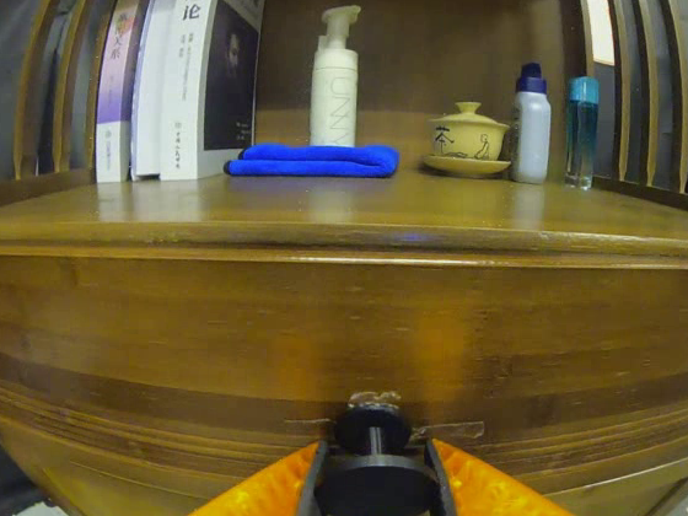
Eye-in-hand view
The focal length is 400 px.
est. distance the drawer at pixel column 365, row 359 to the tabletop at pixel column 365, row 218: 5.5 cm.
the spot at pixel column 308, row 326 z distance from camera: 12.9 cm.
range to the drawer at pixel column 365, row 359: 13.1 cm.
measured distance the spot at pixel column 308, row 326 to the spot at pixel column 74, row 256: 9.4 cm.
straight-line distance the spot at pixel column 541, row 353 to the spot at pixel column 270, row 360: 9.7 cm.
